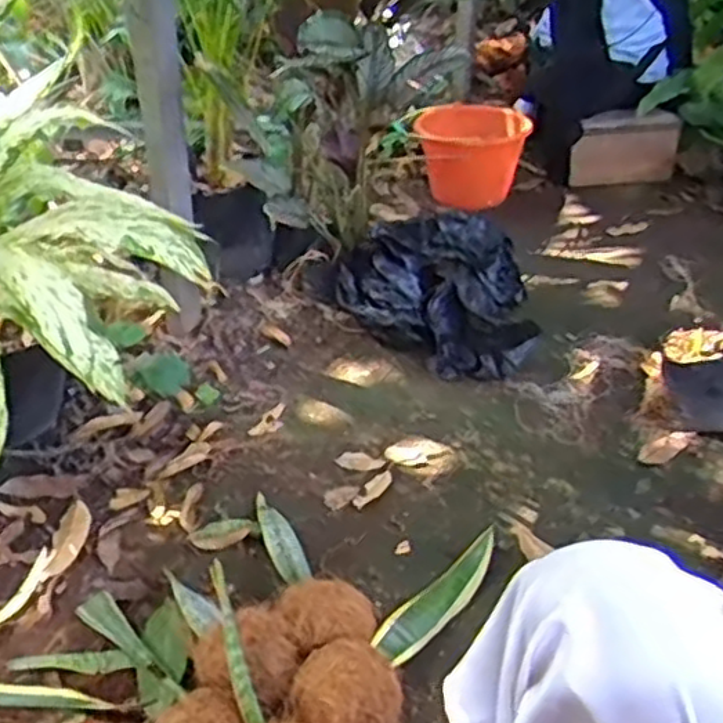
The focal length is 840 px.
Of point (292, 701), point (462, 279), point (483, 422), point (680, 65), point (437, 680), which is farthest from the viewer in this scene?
point (680, 65)

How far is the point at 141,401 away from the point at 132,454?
10.6 centimetres

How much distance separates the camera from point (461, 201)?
1962 millimetres

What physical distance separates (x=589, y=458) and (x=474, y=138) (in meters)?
0.92

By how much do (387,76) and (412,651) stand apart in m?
0.97

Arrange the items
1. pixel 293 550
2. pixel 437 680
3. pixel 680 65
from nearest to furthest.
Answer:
pixel 437 680 → pixel 293 550 → pixel 680 65

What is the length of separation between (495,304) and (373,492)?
0.50 meters

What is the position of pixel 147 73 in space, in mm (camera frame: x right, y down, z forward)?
(-324, -434, 1254)

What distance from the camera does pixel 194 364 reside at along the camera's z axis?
1480mm

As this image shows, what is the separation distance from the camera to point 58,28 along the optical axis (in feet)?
6.92

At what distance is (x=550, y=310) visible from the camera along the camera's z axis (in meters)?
1.57

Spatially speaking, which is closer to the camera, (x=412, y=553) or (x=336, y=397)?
(x=412, y=553)

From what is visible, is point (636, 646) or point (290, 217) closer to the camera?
point (636, 646)

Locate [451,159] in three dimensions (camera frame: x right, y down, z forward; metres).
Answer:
(0.201, -0.451, 1.871)

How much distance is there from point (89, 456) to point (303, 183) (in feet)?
2.23

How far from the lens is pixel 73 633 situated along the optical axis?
1.06m

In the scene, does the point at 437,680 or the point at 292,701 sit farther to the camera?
the point at 437,680

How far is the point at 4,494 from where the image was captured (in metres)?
1.21

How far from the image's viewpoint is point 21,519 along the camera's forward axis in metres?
1.19

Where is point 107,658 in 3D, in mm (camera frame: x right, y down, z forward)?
(-309, 361, 1018)

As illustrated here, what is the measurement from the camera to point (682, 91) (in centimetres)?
184.8

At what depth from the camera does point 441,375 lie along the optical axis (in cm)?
145.1

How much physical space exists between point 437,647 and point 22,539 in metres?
0.59
